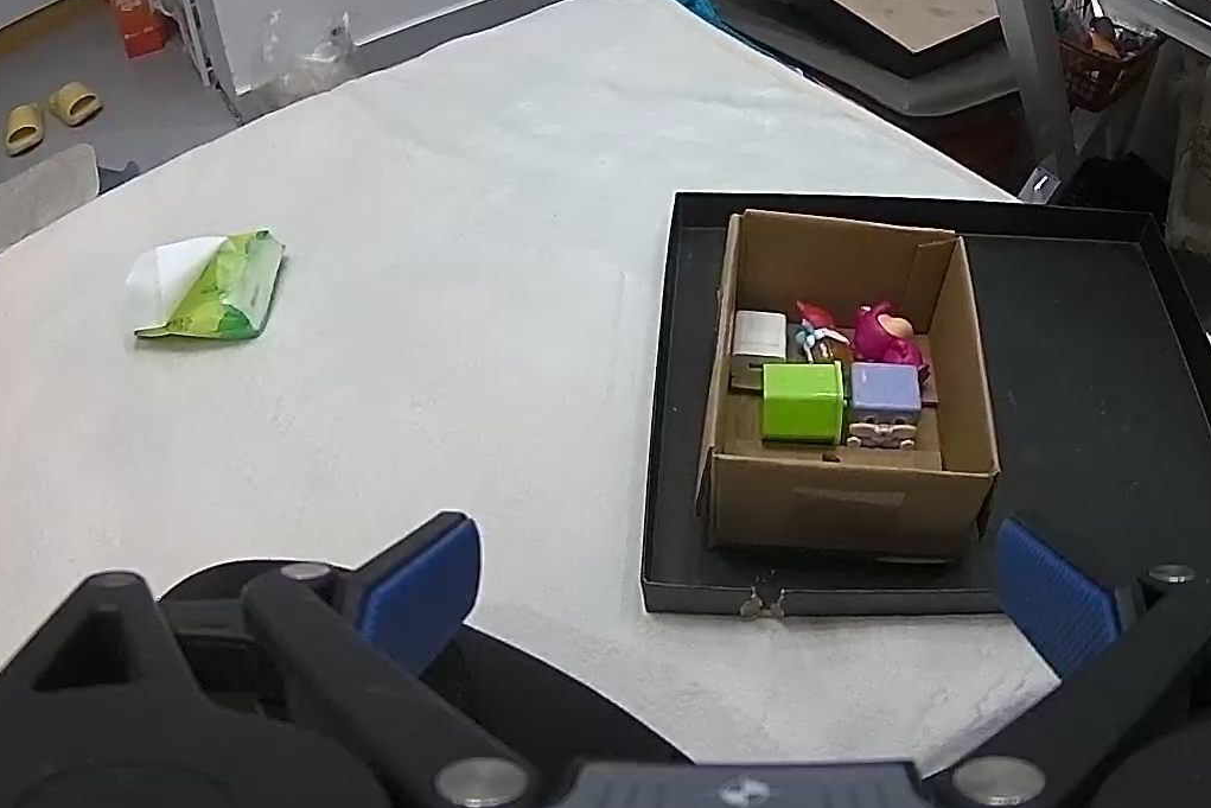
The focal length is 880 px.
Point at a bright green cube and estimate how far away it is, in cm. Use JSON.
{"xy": [802, 401], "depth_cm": 51.2}
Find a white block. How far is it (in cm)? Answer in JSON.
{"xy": [758, 338], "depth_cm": 57.2}
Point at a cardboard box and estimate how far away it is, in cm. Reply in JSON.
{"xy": [849, 510], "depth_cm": 44.7}
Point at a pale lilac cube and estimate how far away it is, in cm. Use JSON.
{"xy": [885, 389], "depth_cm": 52.3}
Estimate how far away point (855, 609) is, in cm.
45.9
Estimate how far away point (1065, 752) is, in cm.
6.2
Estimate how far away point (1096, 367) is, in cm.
60.3
